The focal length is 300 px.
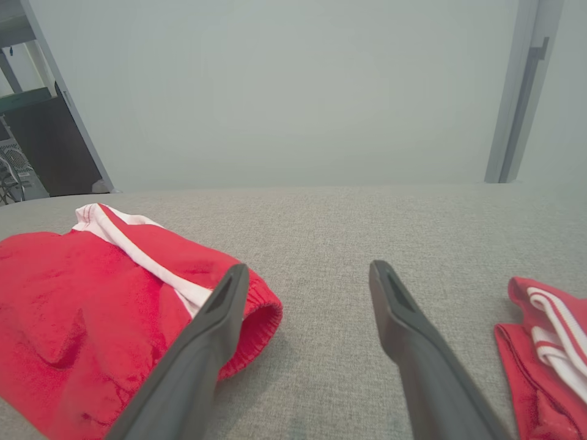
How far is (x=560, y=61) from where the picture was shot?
1.678 ft

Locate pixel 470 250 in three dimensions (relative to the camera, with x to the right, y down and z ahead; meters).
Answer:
(0.145, 0.025, 0.239)

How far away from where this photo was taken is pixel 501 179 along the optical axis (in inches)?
24.80

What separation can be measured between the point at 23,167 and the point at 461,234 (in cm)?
153.5

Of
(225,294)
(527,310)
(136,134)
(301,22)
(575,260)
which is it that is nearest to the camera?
(225,294)

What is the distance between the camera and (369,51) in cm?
56.8

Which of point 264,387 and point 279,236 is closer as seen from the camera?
point 264,387

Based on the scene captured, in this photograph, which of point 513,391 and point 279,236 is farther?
point 279,236

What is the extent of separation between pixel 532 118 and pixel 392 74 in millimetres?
284

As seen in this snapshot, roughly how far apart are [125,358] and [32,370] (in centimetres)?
9.8

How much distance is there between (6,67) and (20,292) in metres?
1.859

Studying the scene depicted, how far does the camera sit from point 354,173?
69.0cm

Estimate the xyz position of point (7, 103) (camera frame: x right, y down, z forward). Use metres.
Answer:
(-1.031, -0.421, 1.113)

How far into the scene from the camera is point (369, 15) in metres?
0.540

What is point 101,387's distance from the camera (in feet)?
0.400

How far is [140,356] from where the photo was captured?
130 millimetres

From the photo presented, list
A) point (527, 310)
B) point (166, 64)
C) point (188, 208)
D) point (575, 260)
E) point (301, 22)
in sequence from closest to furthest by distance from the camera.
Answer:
point (527, 310) → point (575, 260) → point (188, 208) → point (301, 22) → point (166, 64)

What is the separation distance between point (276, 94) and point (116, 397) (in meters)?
0.621

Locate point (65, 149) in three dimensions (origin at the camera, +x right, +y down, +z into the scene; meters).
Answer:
(-1.024, -0.316, 1.392)

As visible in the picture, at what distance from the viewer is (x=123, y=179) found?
0.846 metres

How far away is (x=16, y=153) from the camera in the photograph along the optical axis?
1164 mm

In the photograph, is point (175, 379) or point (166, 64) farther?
point (166, 64)

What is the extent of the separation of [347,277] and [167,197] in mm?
320
